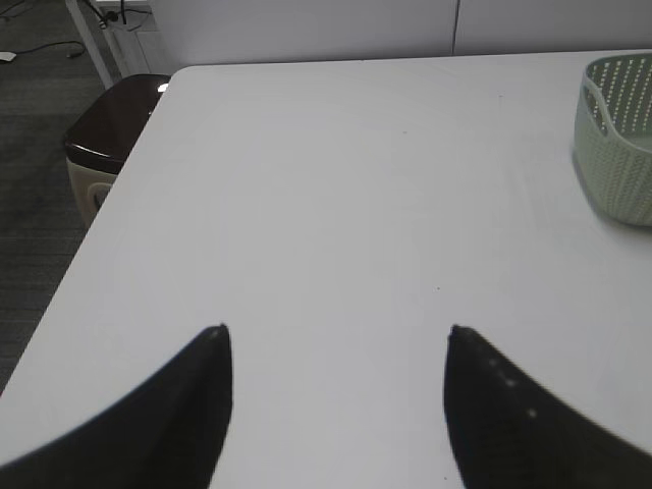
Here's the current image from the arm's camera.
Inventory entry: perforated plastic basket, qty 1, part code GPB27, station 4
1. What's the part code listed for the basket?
GPB27
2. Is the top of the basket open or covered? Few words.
Open, no lid
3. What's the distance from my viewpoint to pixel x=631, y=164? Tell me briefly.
41.5 centimetres, roughly.
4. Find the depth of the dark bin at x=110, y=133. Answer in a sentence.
I'd say 90.3 centimetres.
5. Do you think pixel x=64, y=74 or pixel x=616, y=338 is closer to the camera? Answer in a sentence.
It looks like pixel x=616, y=338 is nearer.
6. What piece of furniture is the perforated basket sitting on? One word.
Table
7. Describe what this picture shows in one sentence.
A mostly bare white tabletop with a pale green perforated basket at the right edge, a dark-topped object beyond the table on the left, and two dark blurry gripper fingers at the bottom.
